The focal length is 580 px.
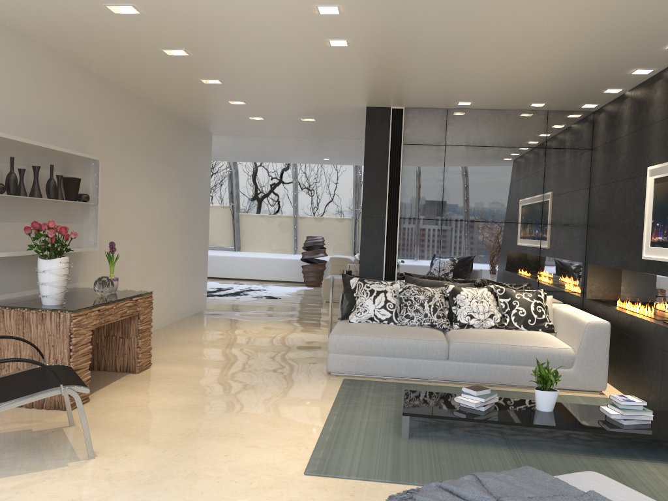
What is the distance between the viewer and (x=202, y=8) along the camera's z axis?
3972 millimetres

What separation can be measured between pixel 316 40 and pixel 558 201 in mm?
3644

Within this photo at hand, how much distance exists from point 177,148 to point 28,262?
11.7ft

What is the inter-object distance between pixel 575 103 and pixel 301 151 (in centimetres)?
584

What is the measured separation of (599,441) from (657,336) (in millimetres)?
1249

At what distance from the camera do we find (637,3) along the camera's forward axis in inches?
141

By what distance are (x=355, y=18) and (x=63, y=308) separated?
300 cm

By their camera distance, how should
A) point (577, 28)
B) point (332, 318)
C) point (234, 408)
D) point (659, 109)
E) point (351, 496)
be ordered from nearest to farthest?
point (351, 496)
point (577, 28)
point (234, 408)
point (659, 109)
point (332, 318)

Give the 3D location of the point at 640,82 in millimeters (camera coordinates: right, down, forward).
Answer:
(2827, -1551, 5340)

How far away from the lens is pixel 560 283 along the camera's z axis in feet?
22.0

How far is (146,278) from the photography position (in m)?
7.29

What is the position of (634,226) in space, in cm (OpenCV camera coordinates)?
(278, -23, 535)

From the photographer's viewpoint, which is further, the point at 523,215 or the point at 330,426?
the point at 523,215

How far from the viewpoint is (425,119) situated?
681 cm

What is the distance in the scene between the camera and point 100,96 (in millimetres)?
5964

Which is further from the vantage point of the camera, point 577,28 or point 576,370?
point 576,370

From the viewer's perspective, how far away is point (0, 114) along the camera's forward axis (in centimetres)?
449

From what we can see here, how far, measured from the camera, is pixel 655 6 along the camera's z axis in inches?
142

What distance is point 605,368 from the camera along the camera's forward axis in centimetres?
534

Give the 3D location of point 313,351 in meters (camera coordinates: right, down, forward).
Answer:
(-0.24, 1.17, 6.73)

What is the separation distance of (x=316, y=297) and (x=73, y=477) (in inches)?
351

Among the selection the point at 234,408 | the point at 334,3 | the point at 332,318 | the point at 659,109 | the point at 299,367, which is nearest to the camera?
the point at 334,3

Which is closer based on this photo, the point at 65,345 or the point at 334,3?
the point at 334,3
